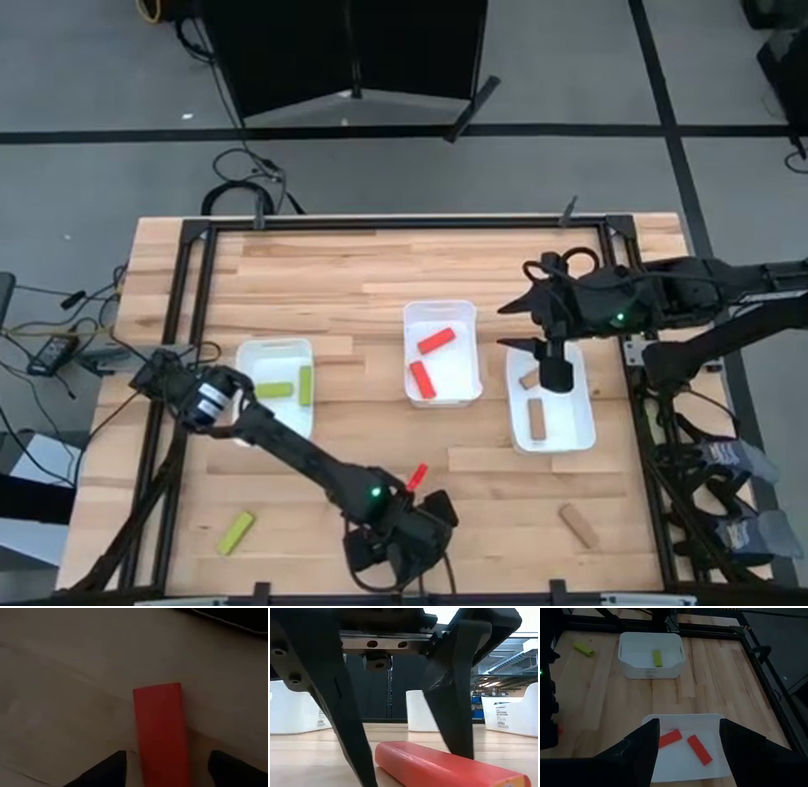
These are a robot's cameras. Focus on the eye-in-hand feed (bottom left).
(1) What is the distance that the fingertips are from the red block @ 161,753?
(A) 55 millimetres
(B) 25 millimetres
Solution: (B) 25 millimetres
